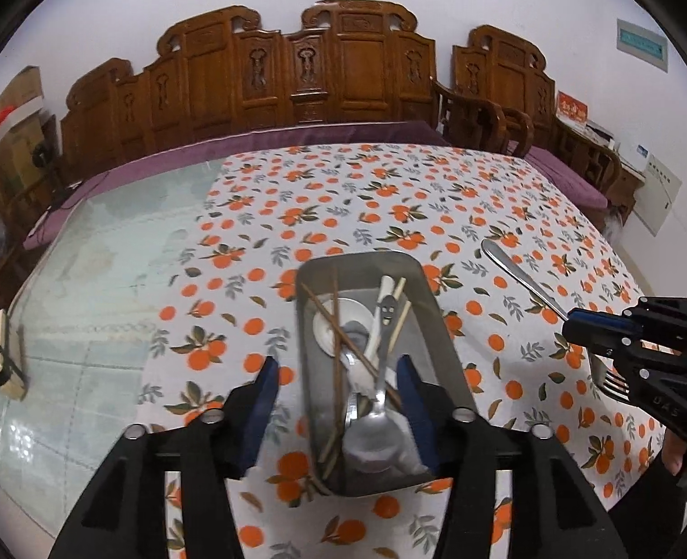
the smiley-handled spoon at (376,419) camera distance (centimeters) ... 19
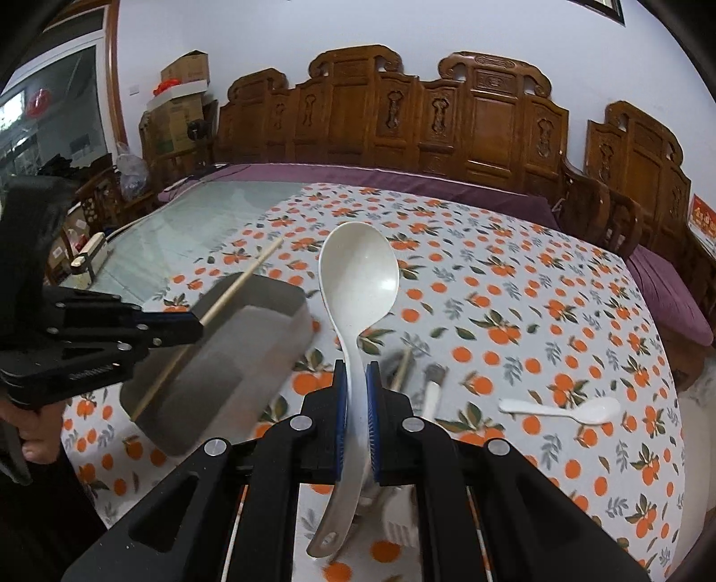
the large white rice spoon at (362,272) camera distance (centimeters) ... 16
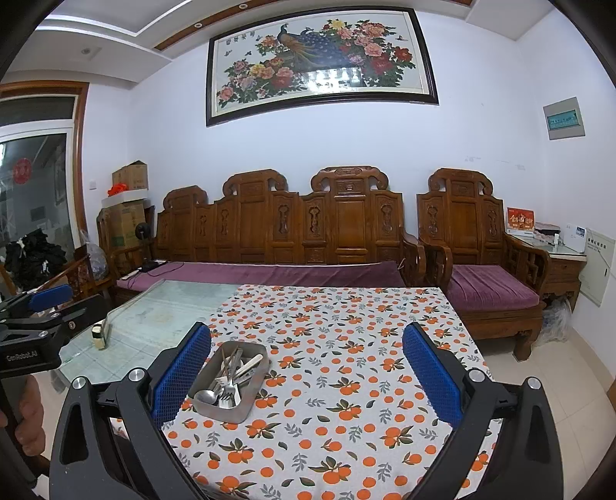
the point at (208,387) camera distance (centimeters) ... 46
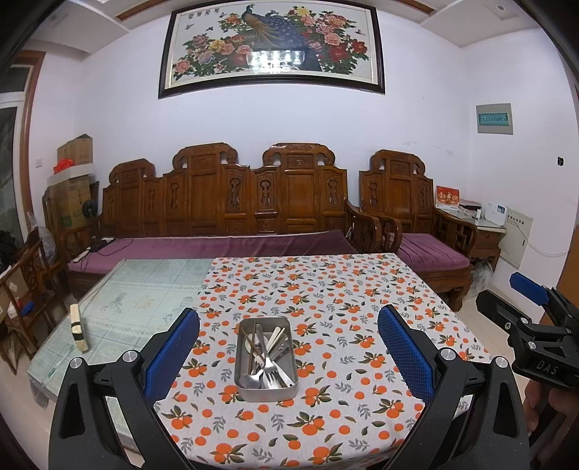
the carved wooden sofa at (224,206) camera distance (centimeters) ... 155
